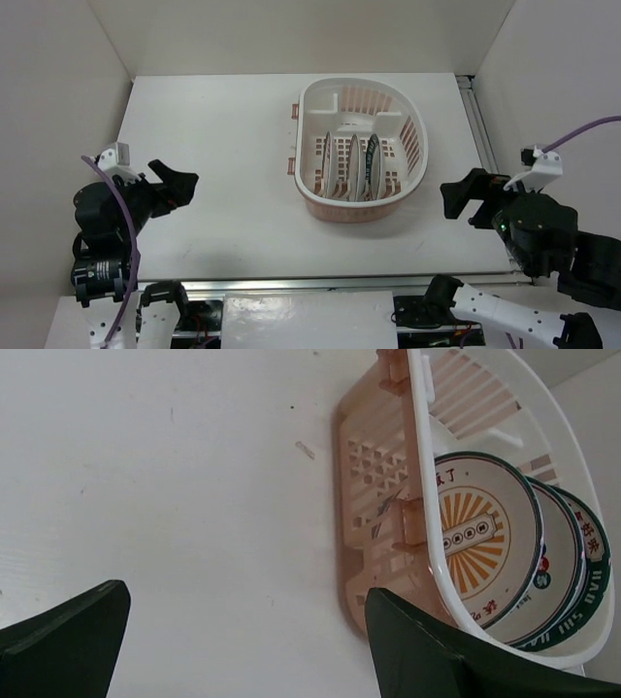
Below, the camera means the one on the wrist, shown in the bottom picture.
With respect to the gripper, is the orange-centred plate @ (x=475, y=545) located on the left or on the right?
Should be right.
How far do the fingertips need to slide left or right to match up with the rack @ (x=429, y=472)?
Just about 6.1 in right.
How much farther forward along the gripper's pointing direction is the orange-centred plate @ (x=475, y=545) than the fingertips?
I'd say 7.7 in.
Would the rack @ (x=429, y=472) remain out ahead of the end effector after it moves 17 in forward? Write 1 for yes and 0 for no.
0
